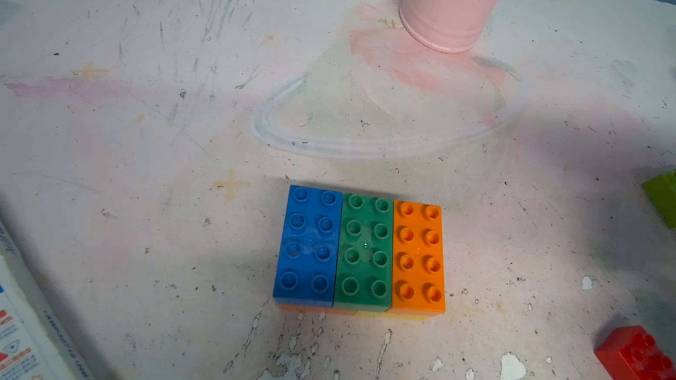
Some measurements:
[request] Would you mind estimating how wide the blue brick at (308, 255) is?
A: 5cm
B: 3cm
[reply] B
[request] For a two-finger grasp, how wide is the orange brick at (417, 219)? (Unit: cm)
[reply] 3cm
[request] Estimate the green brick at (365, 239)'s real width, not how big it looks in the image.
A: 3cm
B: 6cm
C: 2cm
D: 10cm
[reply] A
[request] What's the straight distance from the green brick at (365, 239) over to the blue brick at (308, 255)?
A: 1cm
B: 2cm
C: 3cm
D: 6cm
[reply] C
